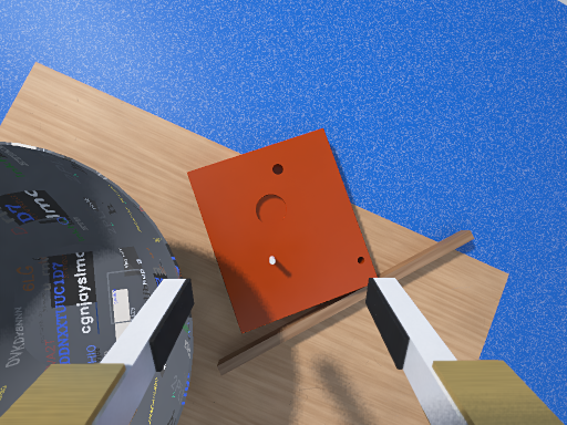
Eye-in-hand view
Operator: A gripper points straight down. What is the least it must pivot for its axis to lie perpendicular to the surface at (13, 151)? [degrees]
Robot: roughly 66°
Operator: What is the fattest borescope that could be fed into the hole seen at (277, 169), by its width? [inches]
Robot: roughly 0.3 inches
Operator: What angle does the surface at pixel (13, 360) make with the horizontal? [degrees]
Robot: roughly 43°
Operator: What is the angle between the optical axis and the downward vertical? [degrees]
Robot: roughly 5°
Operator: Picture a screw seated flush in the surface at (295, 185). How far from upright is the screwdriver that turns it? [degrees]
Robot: roughly 0°
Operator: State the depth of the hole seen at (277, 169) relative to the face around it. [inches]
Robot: roughly 0.3 inches
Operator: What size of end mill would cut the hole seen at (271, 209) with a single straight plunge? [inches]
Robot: roughly 1.0 inches
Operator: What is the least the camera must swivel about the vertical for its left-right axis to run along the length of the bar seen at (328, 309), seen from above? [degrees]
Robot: roughly 27°
